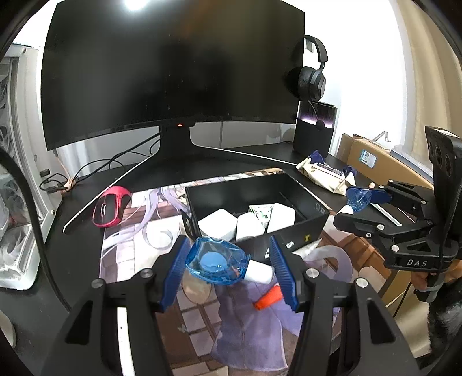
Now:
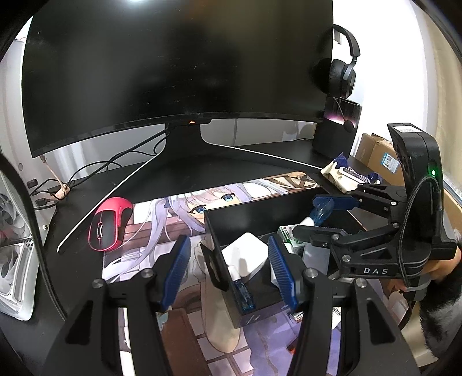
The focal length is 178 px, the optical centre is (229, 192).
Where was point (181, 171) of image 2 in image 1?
[173, 168]
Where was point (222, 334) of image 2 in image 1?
[196, 288]
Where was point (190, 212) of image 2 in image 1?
[178, 198]
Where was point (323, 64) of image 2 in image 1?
[295, 71]
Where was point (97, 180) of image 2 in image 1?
[98, 177]
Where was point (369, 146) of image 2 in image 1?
[348, 145]
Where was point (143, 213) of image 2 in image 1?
[139, 200]
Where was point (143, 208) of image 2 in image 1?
[139, 196]
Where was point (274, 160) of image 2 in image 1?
[254, 159]
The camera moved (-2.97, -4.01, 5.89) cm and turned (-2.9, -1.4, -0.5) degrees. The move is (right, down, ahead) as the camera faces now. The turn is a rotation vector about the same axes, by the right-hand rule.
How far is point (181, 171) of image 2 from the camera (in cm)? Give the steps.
Match in image 1: (173, 168)
Lens distortion: small
Corrected for the turn = (173, 168) rotated by (2.9, 1.4, 0.5) degrees = (178, 158)
Parallax in y = 158 - 171 = -13 px
Pixels from centre = 158 - 192 = -34 px
Depth = (focal length * move down - pixels from centre * move ahead) / parallax = (178 * (-4.01) - (-34) * 5.89) / (-13) = (-713.78 - (-200.26)) / (-13) = -513.52 / (-13) = 39.5 cm
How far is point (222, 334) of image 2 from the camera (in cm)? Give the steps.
Match in image 1: (196, 288)
Lens distortion: too large to triangulate
Estimated depth ~ 14.2 cm
